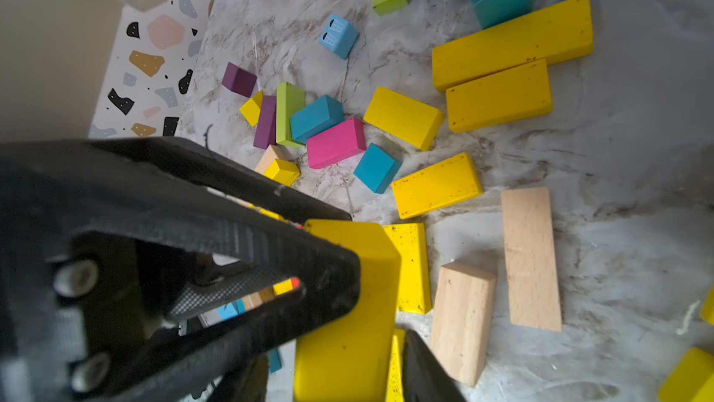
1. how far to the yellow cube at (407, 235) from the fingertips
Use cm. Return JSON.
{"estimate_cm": 13.0}
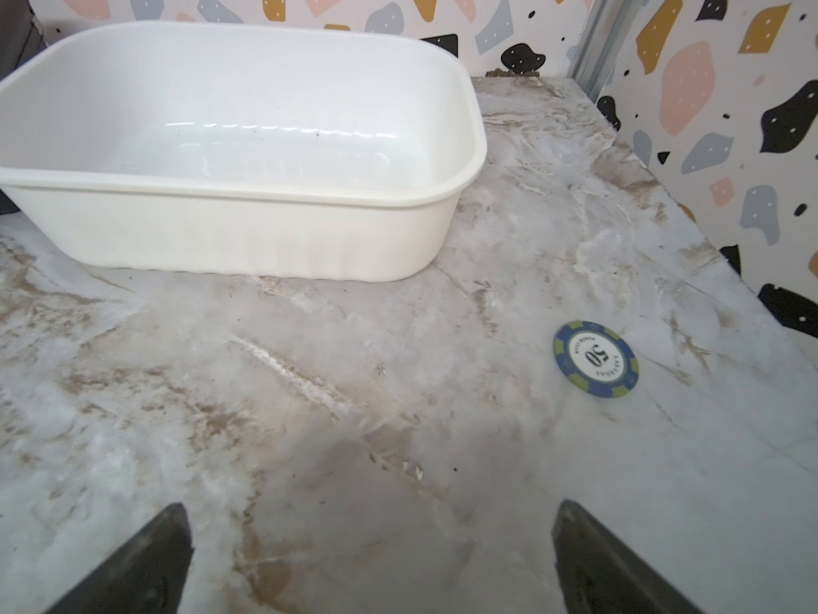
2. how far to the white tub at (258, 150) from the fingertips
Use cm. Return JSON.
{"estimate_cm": 25.9}
